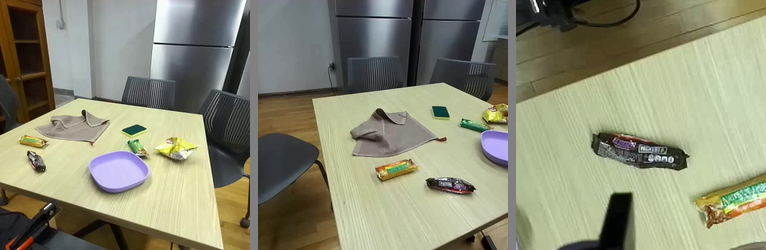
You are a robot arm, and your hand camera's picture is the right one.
1. What depth does the camera see the dark-wrapped bar near (640, 150) at in centimetres? Roughly is fine. Answer in JSON.
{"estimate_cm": 63}
2. Guess how far the gold-wrapped bar near (744, 199) is from the lens. In centimetres, please. Roughly is fine. Answer in JSON.
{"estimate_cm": 64}
3. Could you figure out which of the point at (605, 191) and the point at (603, 12) is farther away? Answer in JSON.
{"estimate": "point at (603, 12)"}
